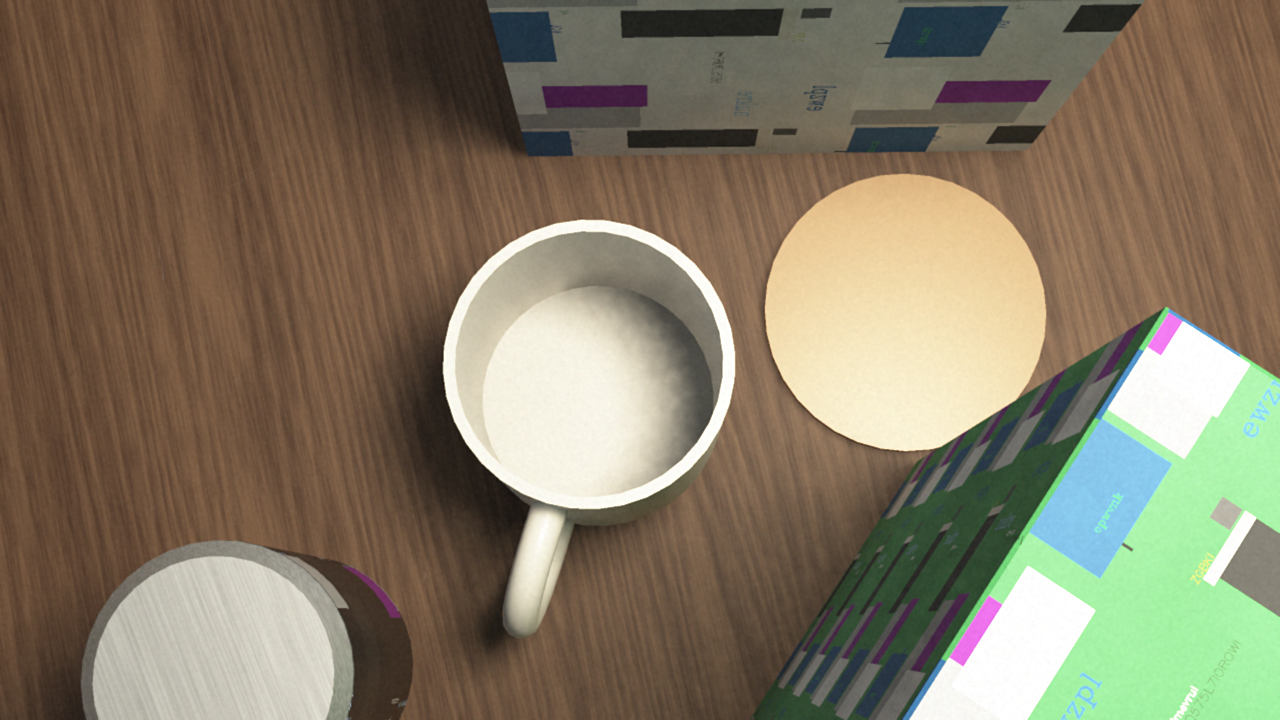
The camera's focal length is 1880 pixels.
- What's the camera's distance to the mug at (x=586, y=385)? Tell me briefly.
- 579mm.
- From this vantage point, how far off is the coaster at (x=904, y=312)? Answer in a sentence.
- I'd estimate 581mm.
- If I'm looking through this camera, how far away is point (x=876, y=586)? Answer in a sentence.
- It's roughly 455mm from the lens.
- Taking point (x=350, y=604) as the closer one, how much farther is point (x=736, y=437)? Tell me briefly.
- 99mm more distance.
- Point (x=854, y=431): more than 300mm from the lens or not? (Y/N)
- Y
- Of point (x=187, y=640) and point (x=1087, y=79), which lies nearer to the camera? Tell me briefly.
- point (x=187, y=640)
- Can you tell how far point (x=708, y=605) is from the camera? Tell me briefly.
- Somewhere near 573mm.
- I'd like to know the distance between the mug at (x=586, y=385) and the coaster at (x=904, y=312). Tell me briefly.
- 101mm or so.
